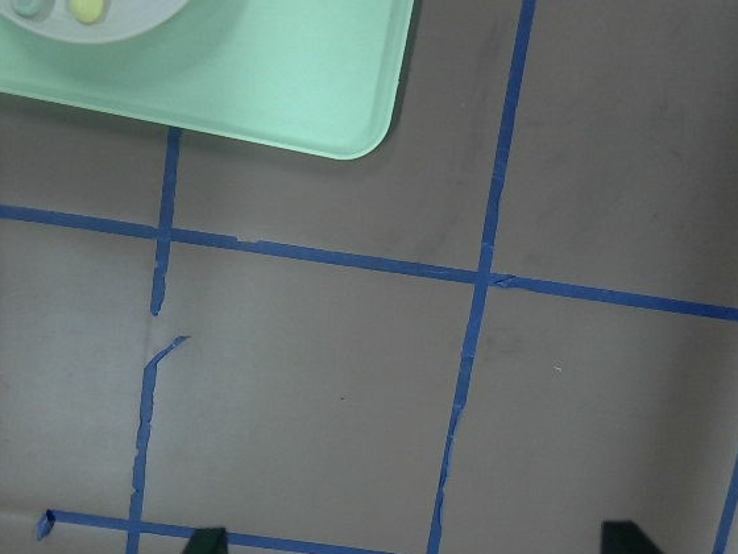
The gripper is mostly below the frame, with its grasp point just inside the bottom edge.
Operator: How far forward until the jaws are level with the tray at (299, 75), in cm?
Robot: 30.2 cm
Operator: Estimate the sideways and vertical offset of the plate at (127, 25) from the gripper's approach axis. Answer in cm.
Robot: 18.4 cm to the left and 23.6 cm up
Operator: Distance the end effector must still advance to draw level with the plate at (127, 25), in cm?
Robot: 29.7 cm
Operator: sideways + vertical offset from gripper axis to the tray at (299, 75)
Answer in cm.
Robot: 6.2 cm to the left and 20.2 cm up
